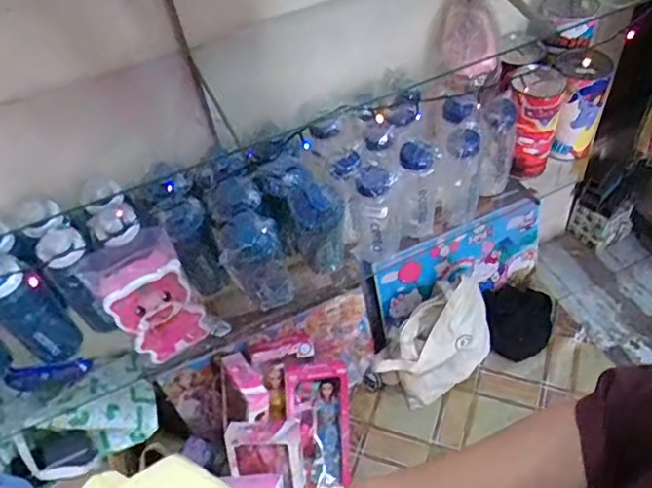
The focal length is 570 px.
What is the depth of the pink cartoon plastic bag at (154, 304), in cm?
91.7
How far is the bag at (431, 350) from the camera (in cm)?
143.8
